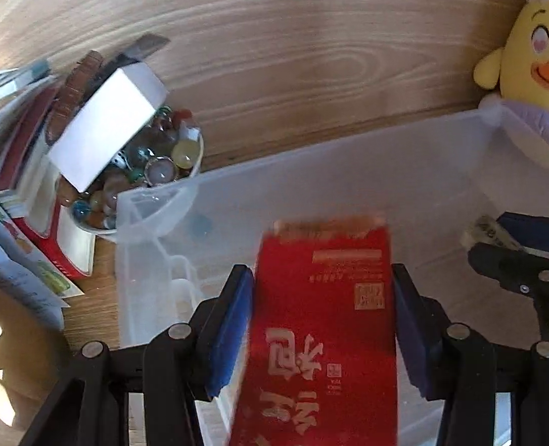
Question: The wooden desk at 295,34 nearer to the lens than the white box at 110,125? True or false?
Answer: false

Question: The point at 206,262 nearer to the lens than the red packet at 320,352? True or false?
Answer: false

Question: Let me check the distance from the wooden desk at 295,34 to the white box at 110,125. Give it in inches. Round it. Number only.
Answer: 6

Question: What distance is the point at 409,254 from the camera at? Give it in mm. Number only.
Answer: 191

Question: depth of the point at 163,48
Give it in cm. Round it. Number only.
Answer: 19

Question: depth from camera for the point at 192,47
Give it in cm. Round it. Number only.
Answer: 19

